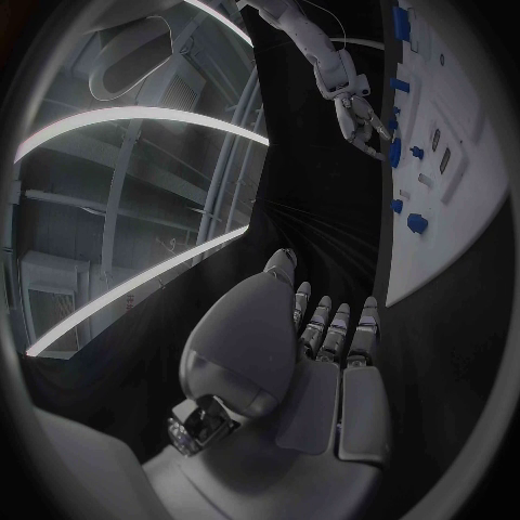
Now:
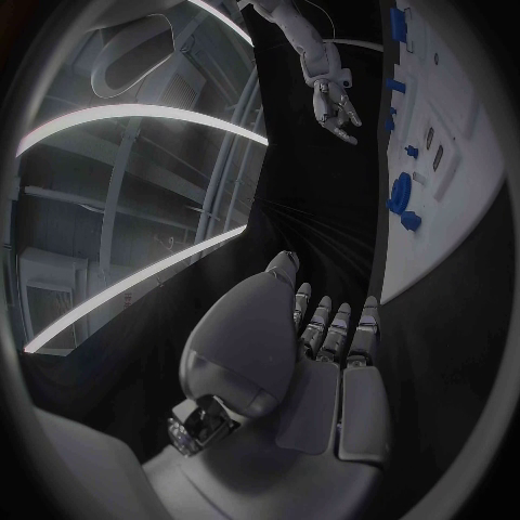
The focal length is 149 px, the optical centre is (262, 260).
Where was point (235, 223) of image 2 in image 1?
[237, 224]
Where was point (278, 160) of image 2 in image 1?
[280, 160]
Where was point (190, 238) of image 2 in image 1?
[191, 240]
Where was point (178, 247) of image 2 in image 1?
[180, 248]
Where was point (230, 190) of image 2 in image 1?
[231, 190]
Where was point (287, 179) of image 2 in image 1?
[289, 179]
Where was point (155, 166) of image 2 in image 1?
[156, 168]
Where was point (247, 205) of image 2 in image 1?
[248, 205]
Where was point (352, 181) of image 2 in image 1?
[354, 180]
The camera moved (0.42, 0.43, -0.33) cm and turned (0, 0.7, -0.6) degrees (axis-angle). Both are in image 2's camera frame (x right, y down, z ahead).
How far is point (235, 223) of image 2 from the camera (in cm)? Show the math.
In image 1: (237, 224)
Lens distortion: too large to triangulate
Estimated depth ≈ 296.8 cm
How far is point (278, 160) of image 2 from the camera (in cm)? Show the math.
In image 1: (280, 160)
Lens distortion: too large to triangulate
Estimated depth ≈ 136.7 cm
